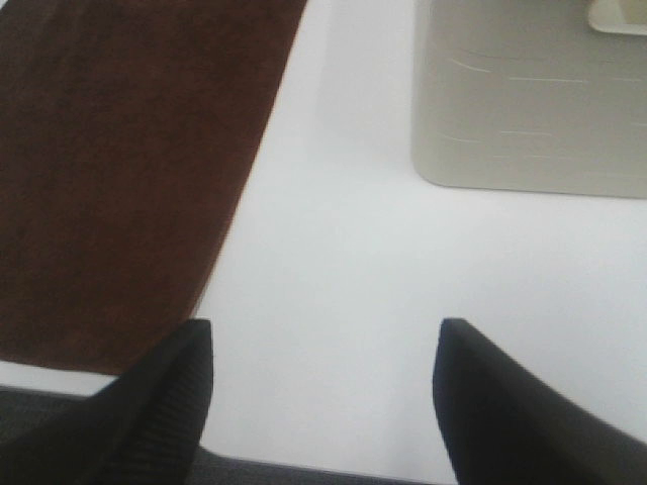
(1) Given 21 centimetres, is pixel 67,307 nearer the camera than that?
(a) No
(b) Yes
Solution: a
(2) Given 80 centimetres, is pixel 569,193 nearer the camera than that?
(a) No
(b) Yes
Solution: b
(3) Given 2.7 centimetres, is pixel 51,457 nearer the camera than that?
(a) No
(b) Yes
Solution: a
(4) Given 10 centimetres, is pixel 432,452 nearer the camera than that?
(a) No
(b) Yes
Solution: a
(5) Given 20 centimetres, is pixel 214,460 nearer the camera than that?
(a) No
(b) Yes
Solution: a
(6) Given 67 centimetres, is pixel 119,86 nearer the camera than that?
(a) No
(b) Yes
Solution: b
